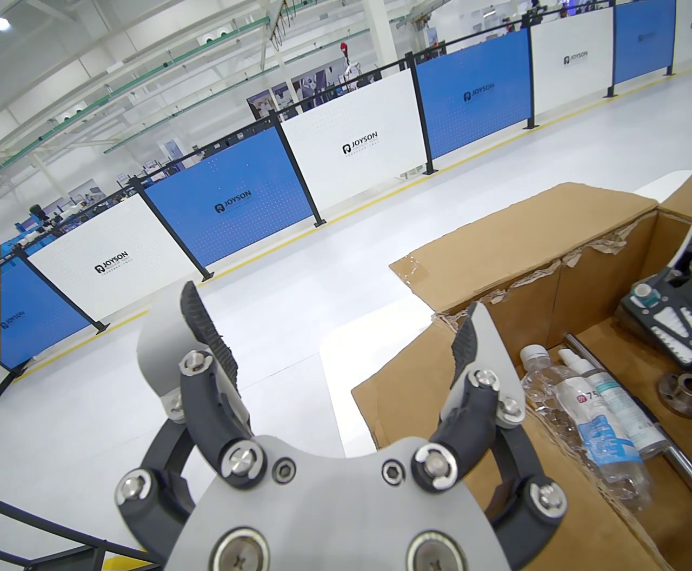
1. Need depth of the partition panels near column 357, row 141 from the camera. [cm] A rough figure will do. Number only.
259
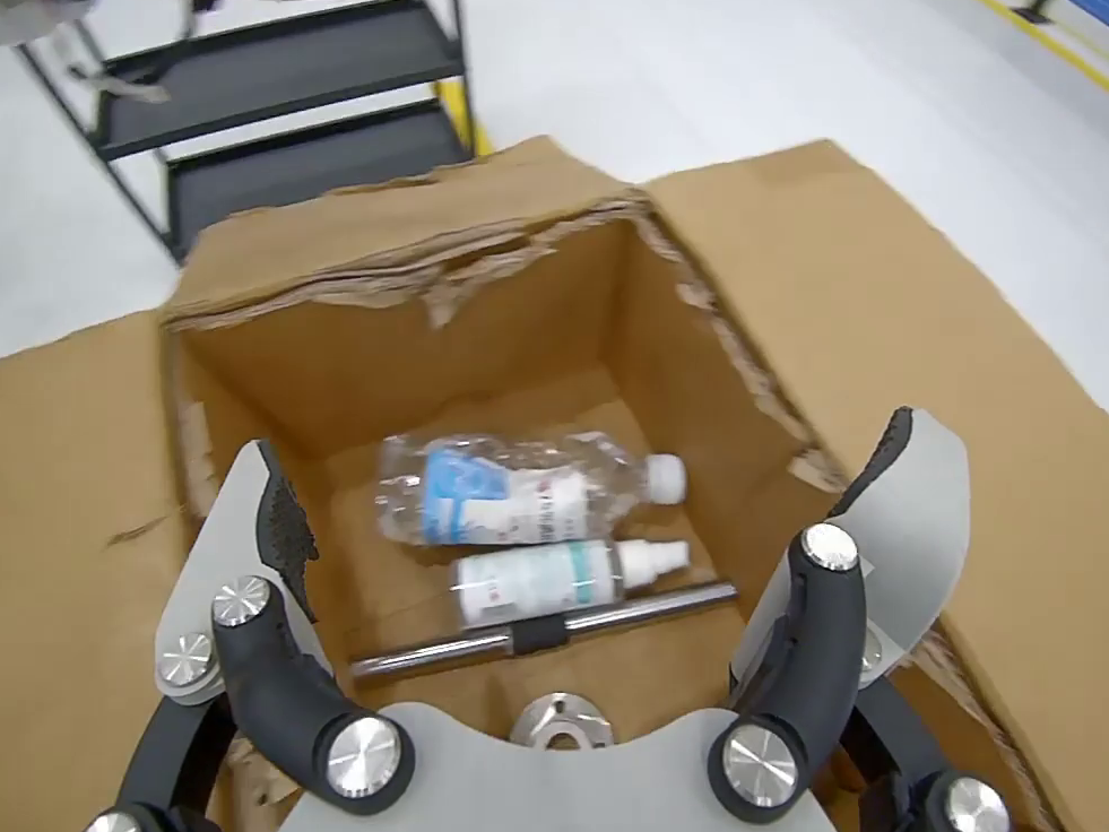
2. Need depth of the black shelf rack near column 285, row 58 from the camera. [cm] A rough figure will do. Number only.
122
